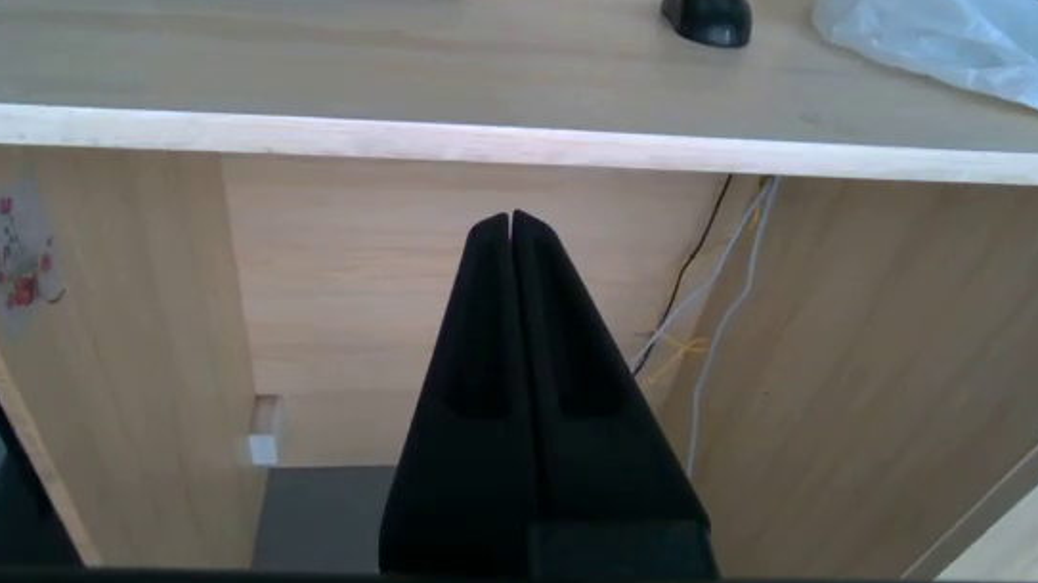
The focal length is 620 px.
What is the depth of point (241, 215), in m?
0.784
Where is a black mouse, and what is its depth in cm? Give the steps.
Position in the image: (706, 8)
Opposite edges: (664, 14), (750, 14)
Span in pixels = 750 - 664 = 86 px
True span ≈ 5.7 cm
Distance from the camera = focal length × true span / span in pixels = 620 × 5.7 / 86 = 41.1 cm
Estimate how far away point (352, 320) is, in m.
0.922
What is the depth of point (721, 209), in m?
0.890
